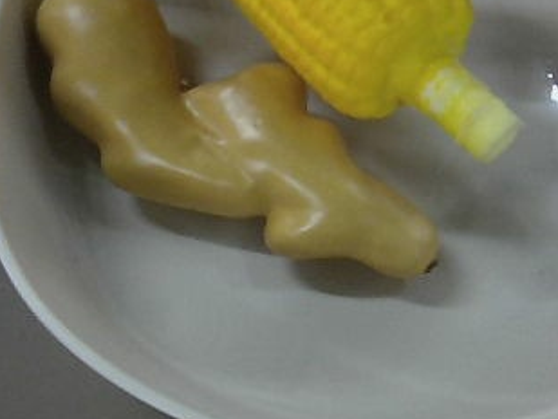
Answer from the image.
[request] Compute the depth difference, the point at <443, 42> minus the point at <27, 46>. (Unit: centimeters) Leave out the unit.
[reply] -3.4
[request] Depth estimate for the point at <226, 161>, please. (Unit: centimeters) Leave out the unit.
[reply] 23.9
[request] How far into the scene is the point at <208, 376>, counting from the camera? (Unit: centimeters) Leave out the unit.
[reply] 24.1
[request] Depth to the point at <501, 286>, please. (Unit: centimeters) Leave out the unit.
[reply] 25.2
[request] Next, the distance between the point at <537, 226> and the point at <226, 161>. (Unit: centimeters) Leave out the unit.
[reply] 9.7
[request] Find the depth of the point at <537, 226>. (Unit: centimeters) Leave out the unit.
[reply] 25.8
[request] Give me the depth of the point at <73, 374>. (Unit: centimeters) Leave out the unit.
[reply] 24.3
